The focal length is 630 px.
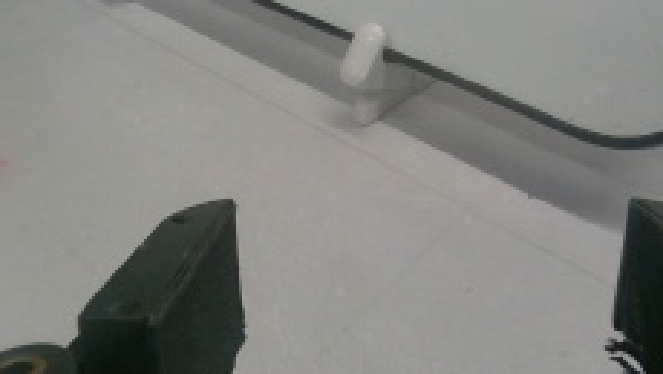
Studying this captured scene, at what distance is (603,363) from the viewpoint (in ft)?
0.51

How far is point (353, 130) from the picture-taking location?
0.24 metres

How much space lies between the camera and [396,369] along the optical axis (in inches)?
6.45

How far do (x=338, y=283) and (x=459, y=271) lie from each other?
36 millimetres

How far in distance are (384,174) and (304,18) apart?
0.239ft

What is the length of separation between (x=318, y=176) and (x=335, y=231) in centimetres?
2.7

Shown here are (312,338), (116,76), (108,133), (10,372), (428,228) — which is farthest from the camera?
(116,76)

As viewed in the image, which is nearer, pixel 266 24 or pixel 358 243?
pixel 358 243

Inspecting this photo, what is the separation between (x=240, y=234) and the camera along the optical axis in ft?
0.68

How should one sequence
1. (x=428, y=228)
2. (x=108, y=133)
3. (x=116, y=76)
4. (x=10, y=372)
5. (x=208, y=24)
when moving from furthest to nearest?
(x=208, y=24) → (x=116, y=76) → (x=108, y=133) → (x=428, y=228) → (x=10, y=372)

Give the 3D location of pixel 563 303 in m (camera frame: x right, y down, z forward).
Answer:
(0.065, 0.033, 0.171)

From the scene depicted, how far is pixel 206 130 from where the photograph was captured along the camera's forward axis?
248mm

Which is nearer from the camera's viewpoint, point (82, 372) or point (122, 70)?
point (82, 372)

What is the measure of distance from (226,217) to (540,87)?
125 millimetres

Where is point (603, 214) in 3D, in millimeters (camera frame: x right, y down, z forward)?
(86, 9, 191)

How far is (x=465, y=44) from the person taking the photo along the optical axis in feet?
0.66

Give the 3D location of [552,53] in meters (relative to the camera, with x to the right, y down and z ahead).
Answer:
(0.066, -0.040, 0.184)

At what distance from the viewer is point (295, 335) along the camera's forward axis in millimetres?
176

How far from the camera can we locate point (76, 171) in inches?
9.50

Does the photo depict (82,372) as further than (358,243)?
No

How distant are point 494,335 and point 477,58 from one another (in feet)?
0.29

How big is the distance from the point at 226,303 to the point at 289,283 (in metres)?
0.10

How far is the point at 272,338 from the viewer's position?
17.6cm
